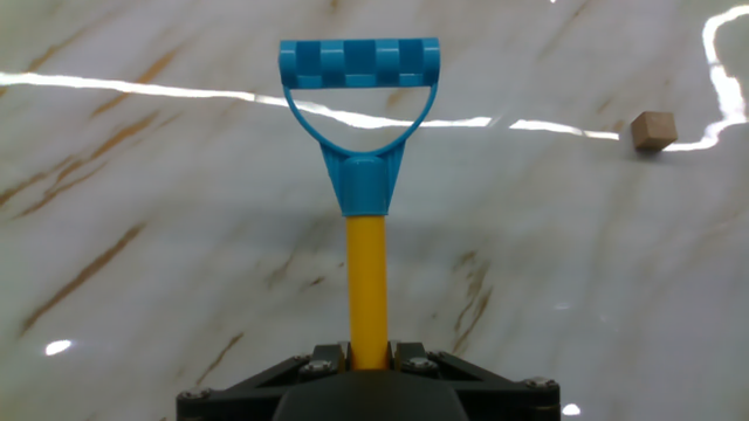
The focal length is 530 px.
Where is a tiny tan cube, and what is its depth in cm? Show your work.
Position in the image: (653, 126)
Endpoints: (654, 112), (654, 150)
Apparent span = 150 - 112 = 38 px
Real span ≈ 2.5 cm
Depth = focal length * real span / apparent span = 530 * 2.5 / 38 = 34.9 cm
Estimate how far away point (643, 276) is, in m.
0.333
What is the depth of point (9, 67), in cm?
35.5
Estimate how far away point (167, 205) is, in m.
0.332
